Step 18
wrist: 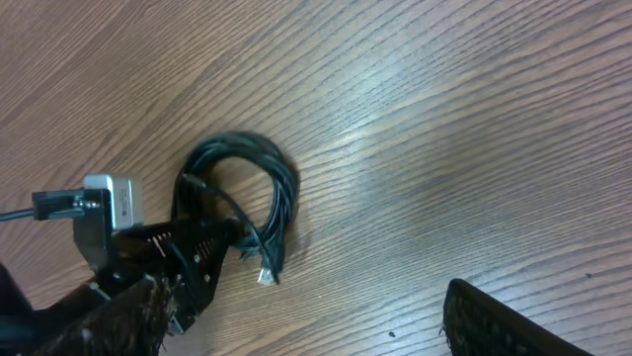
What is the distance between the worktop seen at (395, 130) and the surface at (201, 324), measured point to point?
Roughly 319 mm.
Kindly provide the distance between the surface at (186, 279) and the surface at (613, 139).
Roughly 344 mm.
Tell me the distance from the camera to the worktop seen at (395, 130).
Roughly 279 mm.
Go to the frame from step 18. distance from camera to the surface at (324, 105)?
Roughly 293 mm.
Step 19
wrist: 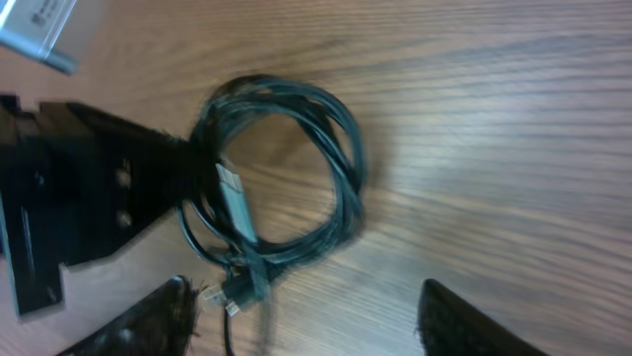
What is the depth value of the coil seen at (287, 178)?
Roughly 298 mm.
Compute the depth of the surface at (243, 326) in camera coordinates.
Roughly 324 mm.
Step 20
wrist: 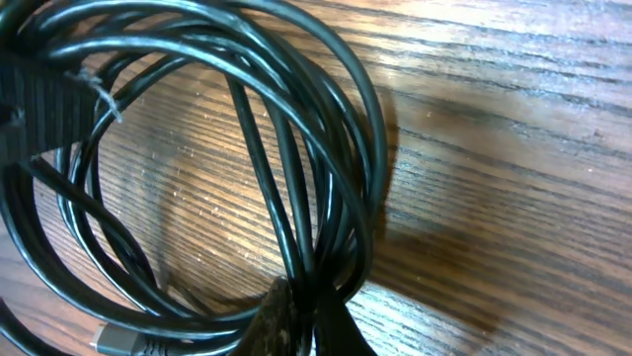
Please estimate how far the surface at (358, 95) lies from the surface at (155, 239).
Roughly 111 mm.
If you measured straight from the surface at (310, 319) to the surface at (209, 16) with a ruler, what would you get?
Roughly 85 mm.
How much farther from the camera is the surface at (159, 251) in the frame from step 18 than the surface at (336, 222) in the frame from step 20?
157 mm.
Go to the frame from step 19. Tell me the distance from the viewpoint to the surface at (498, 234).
Roughly 229 mm.
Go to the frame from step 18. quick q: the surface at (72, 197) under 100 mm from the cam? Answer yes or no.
No.
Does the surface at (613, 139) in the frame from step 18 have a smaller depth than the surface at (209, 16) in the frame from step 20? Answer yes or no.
No.
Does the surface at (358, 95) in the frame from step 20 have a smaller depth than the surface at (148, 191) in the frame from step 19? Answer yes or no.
Yes.
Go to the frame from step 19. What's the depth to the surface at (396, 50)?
Roughly 255 mm.
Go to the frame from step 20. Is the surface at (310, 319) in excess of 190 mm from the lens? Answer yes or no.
No.
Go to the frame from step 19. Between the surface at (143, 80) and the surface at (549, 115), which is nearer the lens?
The surface at (549, 115).
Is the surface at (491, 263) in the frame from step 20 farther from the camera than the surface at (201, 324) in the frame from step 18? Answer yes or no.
No.
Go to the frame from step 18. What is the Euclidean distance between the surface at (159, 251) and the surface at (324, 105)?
Roughly 185 mm.
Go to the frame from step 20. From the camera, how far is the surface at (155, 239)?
Roughly 145 mm.
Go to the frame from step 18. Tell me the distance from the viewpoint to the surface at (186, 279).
Roughly 255 mm.
